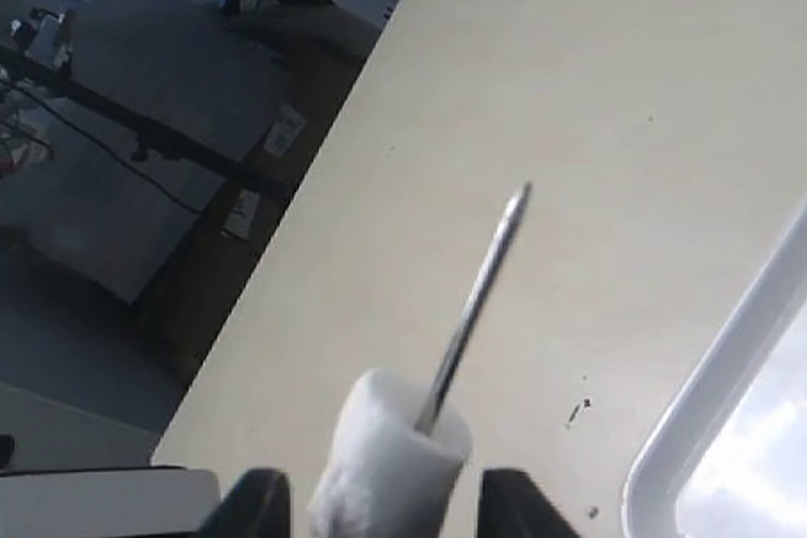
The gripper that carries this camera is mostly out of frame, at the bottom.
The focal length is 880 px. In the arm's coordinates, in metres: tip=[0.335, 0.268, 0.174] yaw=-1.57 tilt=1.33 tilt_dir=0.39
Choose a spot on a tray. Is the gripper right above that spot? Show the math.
Tray: pixel (793, 512)
Where the gripper would land: (385, 530)
Gap right in the picture ≈ -0.046 m, after correcting for the viewing angle (in raw pixels, the point is right of the landing spot)
Gap up in the picture ≈ 0.085 m
Picture right, in the arm's axes = (cos(yaw), sin(yaw)) = (cos(-1.57), sin(-1.57)) = (0.001, -1.000)
Picture up, in the arm's axes = (-sin(yaw), cos(yaw)) = (1.000, 0.001)
Move = gap right × picture right + gap up × picture up = -0.046 × (0.001, -1.000) + 0.085 × (1.000, 0.001) = (0.085, 0.046) m
New position = tip + move = (0.335, 0.268) + (0.085, 0.046) = (0.420, 0.314) m
Distance to move = √(0.085² + 0.046²) = 0.097 m
Lined up (within 0.02 m)? 0.097 ≥ 0.02, so no
